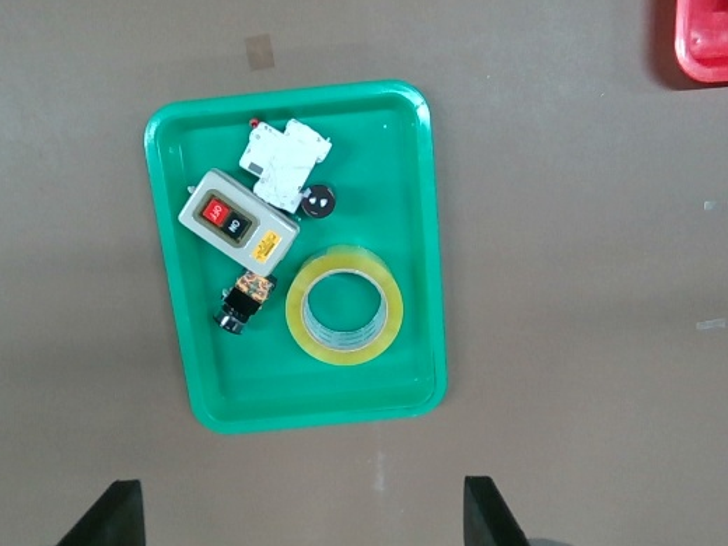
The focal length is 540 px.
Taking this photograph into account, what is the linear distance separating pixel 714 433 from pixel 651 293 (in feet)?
0.620

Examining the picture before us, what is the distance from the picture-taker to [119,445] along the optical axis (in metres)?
0.582

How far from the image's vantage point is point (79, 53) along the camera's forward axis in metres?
0.491

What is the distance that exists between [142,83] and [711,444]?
0.716 m

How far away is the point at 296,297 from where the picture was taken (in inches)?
19.88

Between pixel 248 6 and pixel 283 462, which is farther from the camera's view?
pixel 283 462

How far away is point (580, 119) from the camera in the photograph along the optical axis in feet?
1.742

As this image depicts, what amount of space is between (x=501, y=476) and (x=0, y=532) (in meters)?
0.581

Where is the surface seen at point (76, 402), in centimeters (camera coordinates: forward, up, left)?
(56.8, -14.0, 31.1)

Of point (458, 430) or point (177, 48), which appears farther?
point (458, 430)

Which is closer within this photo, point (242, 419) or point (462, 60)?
point (462, 60)

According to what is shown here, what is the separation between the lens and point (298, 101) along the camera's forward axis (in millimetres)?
490

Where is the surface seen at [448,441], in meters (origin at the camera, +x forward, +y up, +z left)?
(0.602, -0.187, -0.093)

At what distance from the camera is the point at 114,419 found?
57.5 centimetres

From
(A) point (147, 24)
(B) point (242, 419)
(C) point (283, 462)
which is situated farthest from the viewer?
(C) point (283, 462)

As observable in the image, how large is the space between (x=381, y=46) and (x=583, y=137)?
0.213 m

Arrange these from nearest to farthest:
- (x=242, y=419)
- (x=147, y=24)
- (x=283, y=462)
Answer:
(x=147, y=24)
(x=242, y=419)
(x=283, y=462)

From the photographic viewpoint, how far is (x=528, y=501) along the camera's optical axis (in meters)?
0.626

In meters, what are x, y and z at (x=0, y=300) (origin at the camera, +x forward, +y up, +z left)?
(0.539, -0.028, 0.375)

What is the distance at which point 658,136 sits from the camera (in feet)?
1.770

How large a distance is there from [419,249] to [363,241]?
5.7 centimetres

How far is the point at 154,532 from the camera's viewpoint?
24.01 inches

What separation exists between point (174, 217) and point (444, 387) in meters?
0.316
